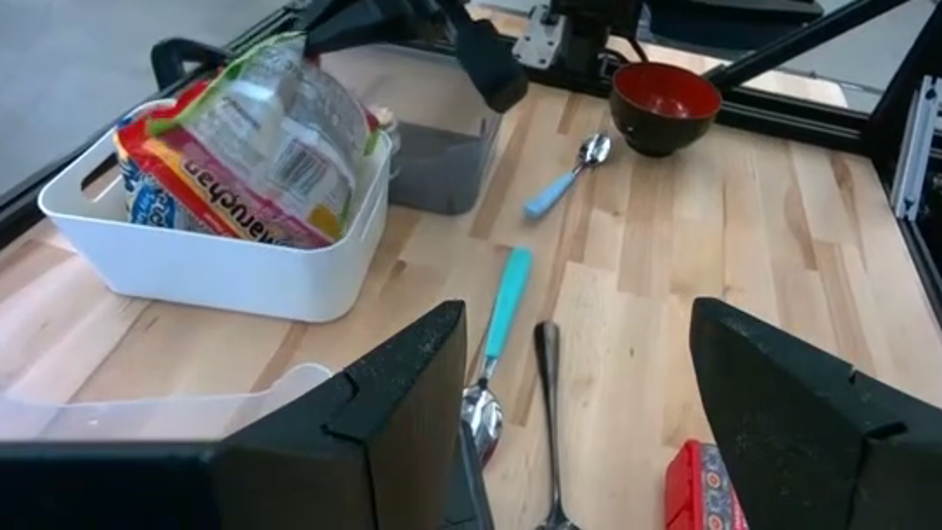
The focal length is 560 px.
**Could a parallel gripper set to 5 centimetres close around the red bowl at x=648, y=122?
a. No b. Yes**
a. No

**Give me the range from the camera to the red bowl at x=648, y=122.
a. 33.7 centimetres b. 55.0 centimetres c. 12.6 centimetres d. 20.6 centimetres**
b. 55.0 centimetres

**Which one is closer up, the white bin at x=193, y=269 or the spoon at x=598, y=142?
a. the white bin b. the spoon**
a. the white bin

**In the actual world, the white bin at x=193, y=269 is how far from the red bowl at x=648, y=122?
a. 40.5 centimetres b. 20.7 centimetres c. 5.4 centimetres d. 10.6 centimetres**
a. 40.5 centimetres

